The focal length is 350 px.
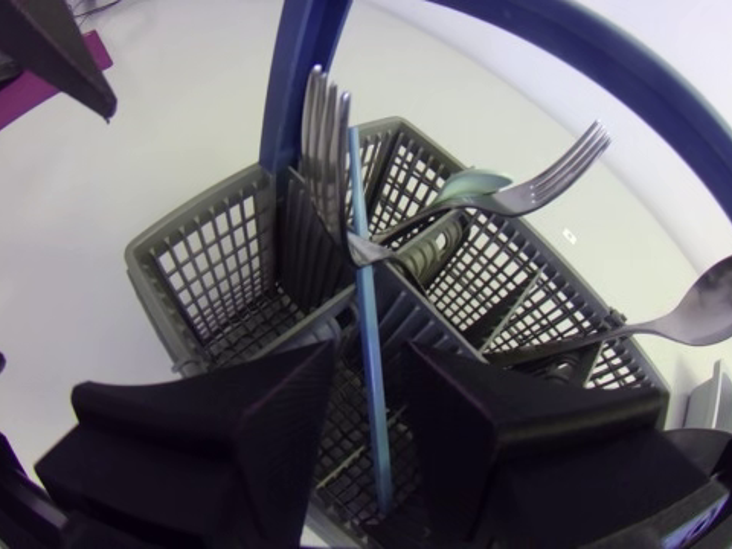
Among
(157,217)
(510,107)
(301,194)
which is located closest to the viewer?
(301,194)

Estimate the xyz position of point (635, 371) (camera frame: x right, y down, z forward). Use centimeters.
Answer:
(13.7, 5.2, 13.3)

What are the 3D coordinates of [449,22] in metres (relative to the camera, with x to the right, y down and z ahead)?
(0.161, -0.491, 0.531)

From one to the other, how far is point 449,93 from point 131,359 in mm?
487

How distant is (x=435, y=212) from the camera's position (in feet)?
0.521

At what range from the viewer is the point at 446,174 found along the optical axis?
0.172 metres

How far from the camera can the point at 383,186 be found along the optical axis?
19.3 centimetres

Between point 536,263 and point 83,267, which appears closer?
point 536,263

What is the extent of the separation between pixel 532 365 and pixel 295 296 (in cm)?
14.4

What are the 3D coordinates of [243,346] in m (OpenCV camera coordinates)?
(-0.077, 0.046, 0.206)

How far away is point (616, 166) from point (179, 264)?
645mm

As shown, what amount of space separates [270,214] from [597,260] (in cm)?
36.0

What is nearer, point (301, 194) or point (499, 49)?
point (301, 194)

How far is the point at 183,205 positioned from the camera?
117 millimetres

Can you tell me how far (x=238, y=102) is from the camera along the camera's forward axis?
1.084 feet

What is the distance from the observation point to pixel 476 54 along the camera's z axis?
541 millimetres

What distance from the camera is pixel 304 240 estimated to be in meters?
0.163

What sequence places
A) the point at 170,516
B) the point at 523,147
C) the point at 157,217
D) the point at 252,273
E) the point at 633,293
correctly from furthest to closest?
1. the point at 523,147
2. the point at 633,293
3. the point at 157,217
4. the point at 252,273
5. the point at 170,516

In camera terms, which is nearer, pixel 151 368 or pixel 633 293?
pixel 151 368

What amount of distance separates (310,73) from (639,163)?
0.606 meters

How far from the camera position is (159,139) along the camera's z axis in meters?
0.281

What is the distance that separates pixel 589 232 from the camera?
35.8cm

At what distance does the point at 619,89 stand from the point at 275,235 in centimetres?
16.1
